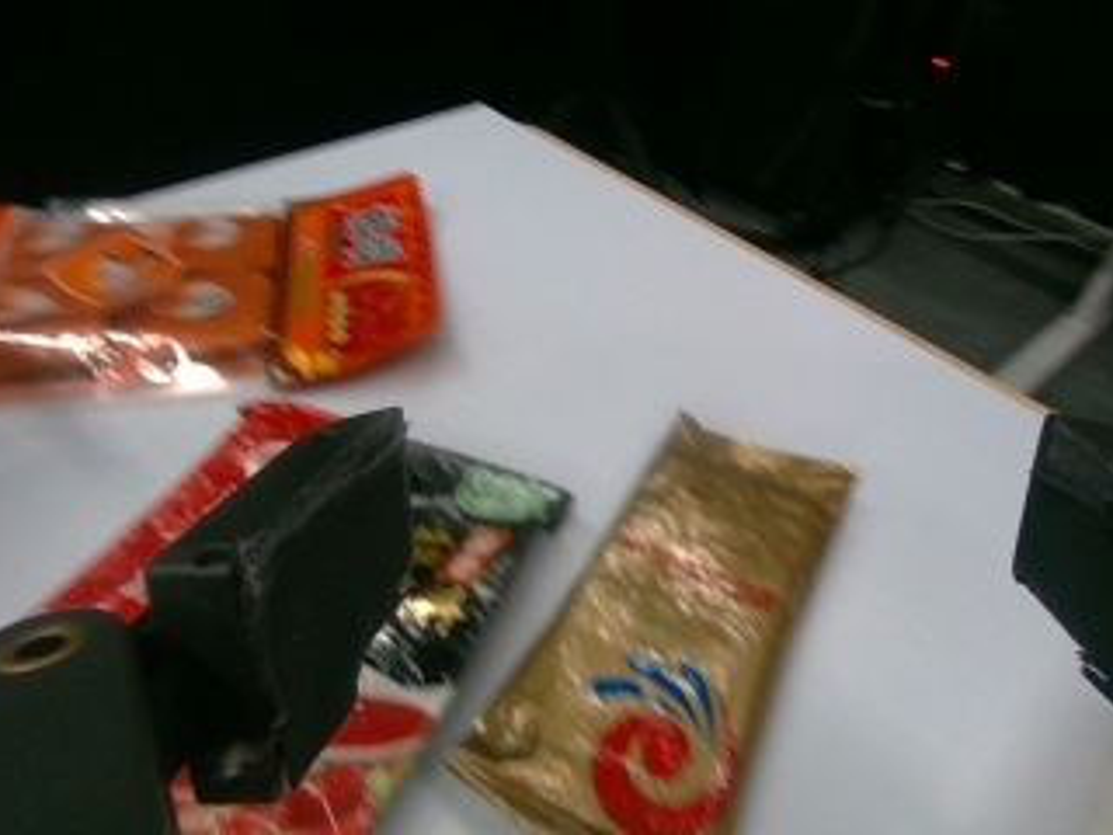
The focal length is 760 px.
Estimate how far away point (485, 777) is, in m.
0.242
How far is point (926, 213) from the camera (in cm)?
196.5
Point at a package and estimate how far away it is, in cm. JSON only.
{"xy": [485, 509], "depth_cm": 31.2}
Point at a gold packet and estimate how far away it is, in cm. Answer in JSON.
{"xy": [606, 749], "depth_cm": 24.7}
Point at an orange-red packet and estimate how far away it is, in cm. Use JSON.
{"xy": [359, 300], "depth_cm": 42.2}
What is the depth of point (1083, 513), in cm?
7.9
